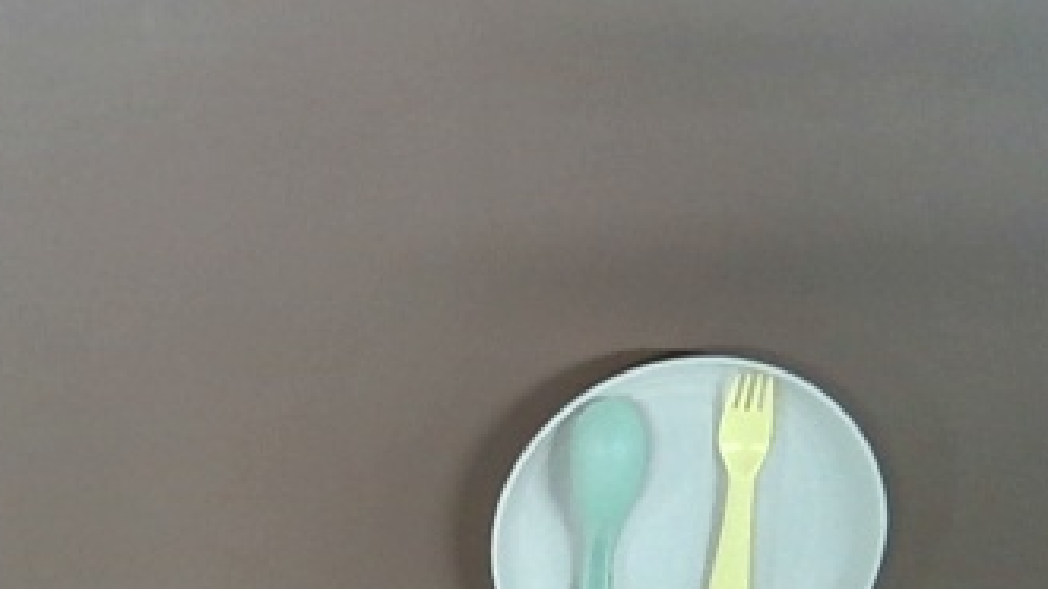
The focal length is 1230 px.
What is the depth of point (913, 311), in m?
0.61
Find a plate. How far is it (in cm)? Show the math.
Pixel: (812, 536)
Endpoints: (489, 549), (886, 514)
Size in pixels = sqrt((886 - 489)**2 + (549 - 514)**2) = 399 px
Actual size ~ 20.2 cm
Depth = focal length * actual size / size in pixels = 1230 * 20.2 / 399 = 62.3 cm
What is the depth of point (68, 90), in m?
0.57
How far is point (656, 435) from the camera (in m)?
0.62
